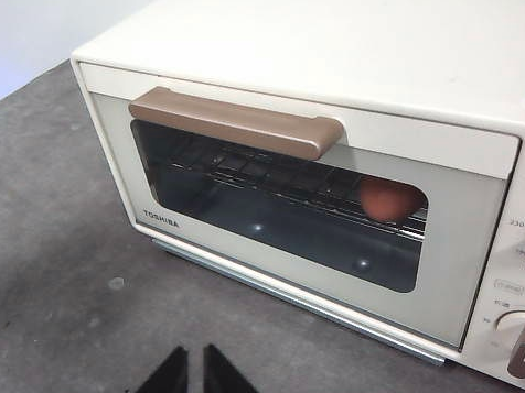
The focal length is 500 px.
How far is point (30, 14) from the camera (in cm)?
91.3
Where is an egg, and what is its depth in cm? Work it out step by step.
Position in the image: (388, 202)
Edges: (360, 196), (419, 208)
Size in the image = √((419 − 360)² + (208 − 196)²) = 60 px
Actual size ≈ 3.9 cm
Depth = focal length × actual size / size in the image = 500 × 3.9 / 60 = 32.5 cm
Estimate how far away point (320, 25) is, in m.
0.322
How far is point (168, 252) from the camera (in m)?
0.492
